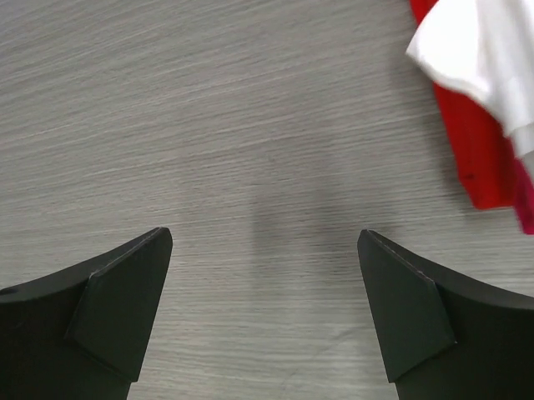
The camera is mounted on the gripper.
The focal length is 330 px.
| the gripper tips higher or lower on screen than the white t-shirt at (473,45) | lower |
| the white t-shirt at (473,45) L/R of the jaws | right |
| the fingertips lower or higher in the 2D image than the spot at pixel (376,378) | higher |
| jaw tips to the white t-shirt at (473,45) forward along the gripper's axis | 0.06m |
